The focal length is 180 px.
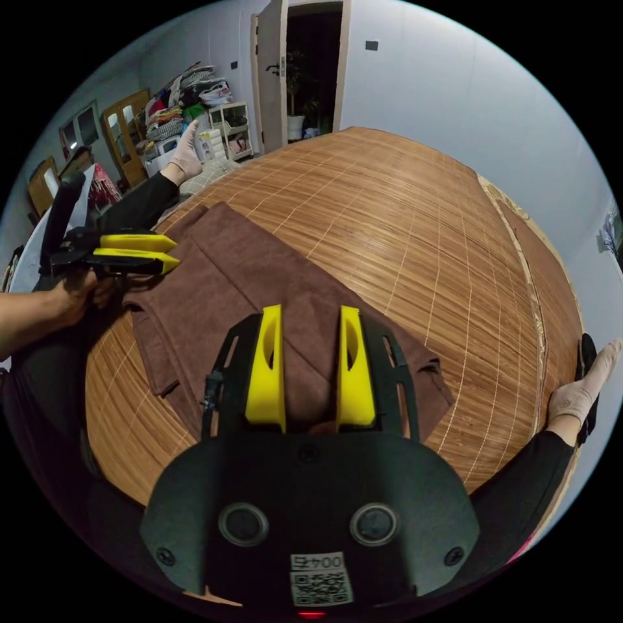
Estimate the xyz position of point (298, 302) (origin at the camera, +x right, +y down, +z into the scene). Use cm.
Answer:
(-1.6, -1.5, 20.7)

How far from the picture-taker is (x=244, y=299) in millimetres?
215

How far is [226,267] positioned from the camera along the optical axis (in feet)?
0.78

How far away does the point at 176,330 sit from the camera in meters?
0.20

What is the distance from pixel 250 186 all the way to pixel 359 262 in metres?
0.34

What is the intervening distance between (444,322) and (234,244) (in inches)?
13.42

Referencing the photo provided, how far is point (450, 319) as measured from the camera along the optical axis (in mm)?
230

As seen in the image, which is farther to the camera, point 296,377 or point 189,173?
point 189,173

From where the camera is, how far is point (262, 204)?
1.088ft

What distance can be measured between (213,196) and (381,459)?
526mm

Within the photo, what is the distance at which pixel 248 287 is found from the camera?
0.22 m

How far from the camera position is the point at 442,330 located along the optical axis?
22.3cm

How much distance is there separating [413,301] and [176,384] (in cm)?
34.1

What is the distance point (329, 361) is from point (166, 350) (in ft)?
0.68

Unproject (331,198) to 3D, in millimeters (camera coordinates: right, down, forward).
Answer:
(41, -255, 347)

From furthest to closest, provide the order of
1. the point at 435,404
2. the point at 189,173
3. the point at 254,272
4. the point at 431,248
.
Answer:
1. the point at 189,173
2. the point at 431,248
3. the point at 254,272
4. the point at 435,404

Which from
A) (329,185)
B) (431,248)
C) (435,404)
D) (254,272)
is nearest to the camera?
(435,404)

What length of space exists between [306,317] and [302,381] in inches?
2.70

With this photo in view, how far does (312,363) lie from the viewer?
17.9 cm

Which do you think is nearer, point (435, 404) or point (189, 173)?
point (435, 404)

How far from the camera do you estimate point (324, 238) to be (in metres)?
0.29

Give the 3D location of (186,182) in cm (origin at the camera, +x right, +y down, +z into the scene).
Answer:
(-50.2, -52.9, 49.8)

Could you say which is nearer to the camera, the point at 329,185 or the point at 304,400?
the point at 304,400
